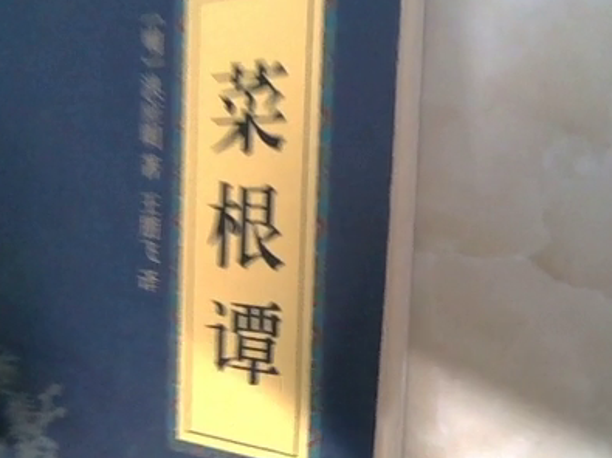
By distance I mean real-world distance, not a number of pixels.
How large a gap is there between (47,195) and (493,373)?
0.338 feet

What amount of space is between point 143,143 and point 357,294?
0.179 ft

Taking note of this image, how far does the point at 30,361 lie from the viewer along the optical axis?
0.14 meters

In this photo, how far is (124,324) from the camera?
129 millimetres

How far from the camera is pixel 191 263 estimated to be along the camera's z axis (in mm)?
122

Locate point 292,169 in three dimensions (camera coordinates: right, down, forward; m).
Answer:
(-0.003, -0.011, 0.113)

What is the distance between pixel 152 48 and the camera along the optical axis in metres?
0.12

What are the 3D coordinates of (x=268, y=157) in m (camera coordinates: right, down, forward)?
(-0.007, -0.013, 0.115)

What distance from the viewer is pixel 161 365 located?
126 millimetres

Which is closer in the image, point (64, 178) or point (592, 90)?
point (592, 90)

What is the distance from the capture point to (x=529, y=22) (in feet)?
0.36

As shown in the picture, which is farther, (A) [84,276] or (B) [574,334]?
(A) [84,276]

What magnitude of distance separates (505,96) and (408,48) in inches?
0.79

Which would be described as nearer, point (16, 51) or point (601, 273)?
point (601, 273)

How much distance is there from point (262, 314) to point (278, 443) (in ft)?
0.08

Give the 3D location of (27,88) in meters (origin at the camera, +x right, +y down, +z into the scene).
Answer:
(-0.063, -0.032, 0.138)

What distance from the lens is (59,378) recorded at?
0.451 feet

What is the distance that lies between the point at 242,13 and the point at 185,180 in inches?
1.31

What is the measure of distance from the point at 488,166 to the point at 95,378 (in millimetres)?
94

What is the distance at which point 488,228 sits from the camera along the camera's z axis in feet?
0.38

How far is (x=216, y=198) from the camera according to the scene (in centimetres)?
11.9
